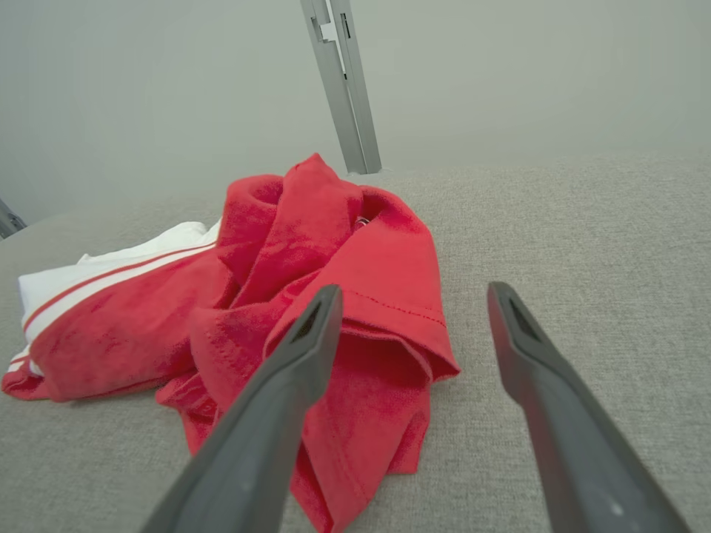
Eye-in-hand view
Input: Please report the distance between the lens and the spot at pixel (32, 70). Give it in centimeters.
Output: Roughly 78 cm
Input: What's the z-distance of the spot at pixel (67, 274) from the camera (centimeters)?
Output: Roughly 22 cm
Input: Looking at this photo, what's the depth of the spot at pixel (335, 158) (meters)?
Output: Roughly 0.74 m
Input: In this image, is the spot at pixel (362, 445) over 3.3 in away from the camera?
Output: Yep
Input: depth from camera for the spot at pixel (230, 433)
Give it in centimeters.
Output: Roughly 7 cm
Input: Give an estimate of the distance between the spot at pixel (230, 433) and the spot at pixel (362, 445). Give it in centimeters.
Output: Roughly 8 cm
